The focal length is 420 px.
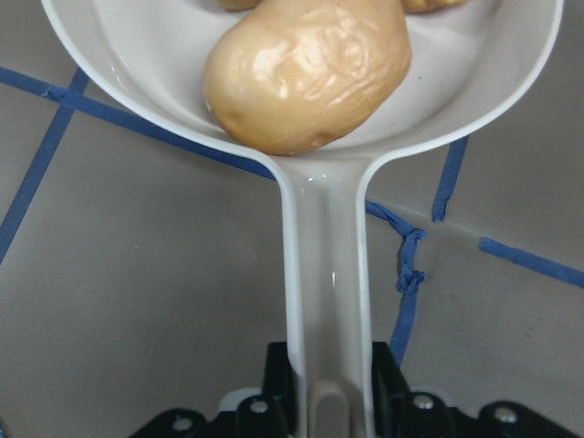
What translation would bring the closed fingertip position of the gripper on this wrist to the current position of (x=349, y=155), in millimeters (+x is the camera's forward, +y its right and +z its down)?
(22, 12, -86)

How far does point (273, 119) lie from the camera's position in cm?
17.6

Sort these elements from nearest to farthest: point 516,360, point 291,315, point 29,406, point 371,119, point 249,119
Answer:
point 291,315, point 249,119, point 371,119, point 29,406, point 516,360

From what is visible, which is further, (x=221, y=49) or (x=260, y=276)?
(x=260, y=276)

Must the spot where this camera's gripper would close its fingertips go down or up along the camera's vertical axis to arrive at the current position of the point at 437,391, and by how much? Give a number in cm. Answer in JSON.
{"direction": "down", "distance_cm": 4.1}

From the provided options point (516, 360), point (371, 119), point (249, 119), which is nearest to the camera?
point (249, 119)

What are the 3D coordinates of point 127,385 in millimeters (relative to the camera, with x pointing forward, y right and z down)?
(234, -92, 91)

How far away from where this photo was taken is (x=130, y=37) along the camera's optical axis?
0.628 feet

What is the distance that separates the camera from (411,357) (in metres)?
0.246

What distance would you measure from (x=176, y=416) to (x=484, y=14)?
0.701ft

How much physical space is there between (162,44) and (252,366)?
0.573 feet

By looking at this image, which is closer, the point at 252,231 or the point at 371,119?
the point at 371,119

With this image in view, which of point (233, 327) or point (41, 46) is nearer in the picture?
point (233, 327)

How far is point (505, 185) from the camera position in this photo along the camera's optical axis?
10.61 inches

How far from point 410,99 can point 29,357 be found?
9.59 inches

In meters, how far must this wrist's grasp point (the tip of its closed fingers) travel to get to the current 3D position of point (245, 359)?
0.092

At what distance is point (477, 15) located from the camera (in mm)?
204

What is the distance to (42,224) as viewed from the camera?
9.73 inches

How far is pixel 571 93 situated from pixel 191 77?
251 millimetres

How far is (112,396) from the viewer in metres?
0.233

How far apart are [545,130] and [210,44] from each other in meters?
0.220

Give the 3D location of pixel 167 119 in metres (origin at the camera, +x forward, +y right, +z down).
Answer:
(0.164, -0.049, -0.039)

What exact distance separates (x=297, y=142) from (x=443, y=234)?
12.7 centimetres

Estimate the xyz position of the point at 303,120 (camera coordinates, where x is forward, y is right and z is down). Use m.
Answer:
(0.177, 0.004, -0.042)

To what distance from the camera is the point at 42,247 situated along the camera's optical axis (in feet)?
0.803

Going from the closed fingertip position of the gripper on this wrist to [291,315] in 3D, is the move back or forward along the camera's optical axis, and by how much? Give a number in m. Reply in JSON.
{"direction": "back", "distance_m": 0.022}

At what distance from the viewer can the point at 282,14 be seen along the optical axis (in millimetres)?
173
